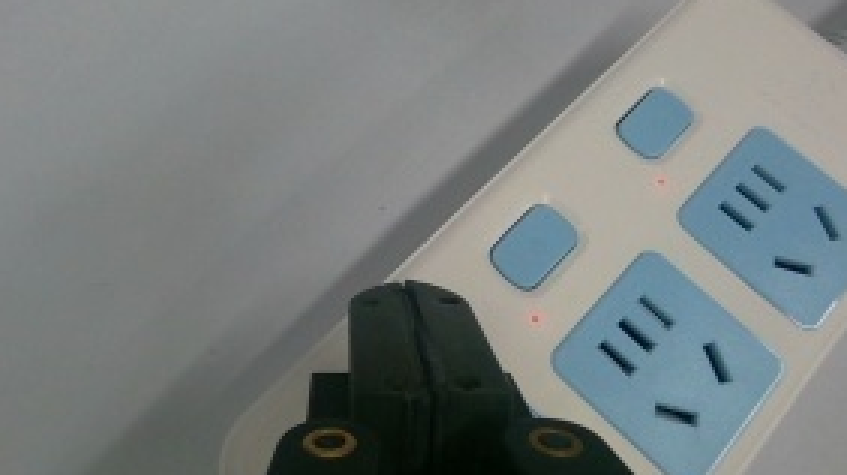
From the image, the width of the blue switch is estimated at 1.2 centimetres.
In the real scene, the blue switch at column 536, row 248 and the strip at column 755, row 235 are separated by 4.6 centimetres, point to point.
